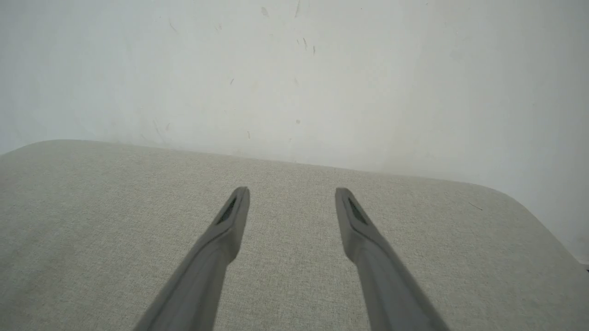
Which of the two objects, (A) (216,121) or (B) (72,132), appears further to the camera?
(B) (72,132)

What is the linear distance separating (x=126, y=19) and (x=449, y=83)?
67.6 centimetres

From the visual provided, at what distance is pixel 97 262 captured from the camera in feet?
0.753

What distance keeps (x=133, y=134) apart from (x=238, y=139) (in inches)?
12.68

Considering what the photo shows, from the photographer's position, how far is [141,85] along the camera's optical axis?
0.551 m

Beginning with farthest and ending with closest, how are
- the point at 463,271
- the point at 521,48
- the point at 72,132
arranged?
the point at 72,132 > the point at 521,48 > the point at 463,271

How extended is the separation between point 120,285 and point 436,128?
574mm

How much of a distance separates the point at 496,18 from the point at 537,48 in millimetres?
95

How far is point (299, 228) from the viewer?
28.5 cm

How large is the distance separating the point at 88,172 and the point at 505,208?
70.4cm

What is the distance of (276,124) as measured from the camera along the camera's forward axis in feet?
1.780

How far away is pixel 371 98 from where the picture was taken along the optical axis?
468mm

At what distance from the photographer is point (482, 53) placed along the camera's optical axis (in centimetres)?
38.7

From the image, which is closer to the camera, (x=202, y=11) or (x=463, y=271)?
(x=463, y=271)

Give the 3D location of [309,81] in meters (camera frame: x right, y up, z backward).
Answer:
(0.034, 0.175, -0.472)

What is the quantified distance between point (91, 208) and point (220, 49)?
0.367m

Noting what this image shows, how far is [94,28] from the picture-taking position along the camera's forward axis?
1.615ft

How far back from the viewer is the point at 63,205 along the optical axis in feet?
0.977

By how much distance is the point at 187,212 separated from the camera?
0.297 metres

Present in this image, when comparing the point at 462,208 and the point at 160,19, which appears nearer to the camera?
the point at 462,208

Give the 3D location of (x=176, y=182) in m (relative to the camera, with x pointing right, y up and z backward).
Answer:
(-0.183, -0.028, -0.357)

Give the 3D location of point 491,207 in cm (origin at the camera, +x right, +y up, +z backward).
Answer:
(32.5, -7.0, -36.1)

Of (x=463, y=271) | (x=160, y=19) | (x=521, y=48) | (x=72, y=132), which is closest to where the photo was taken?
(x=463, y=271)
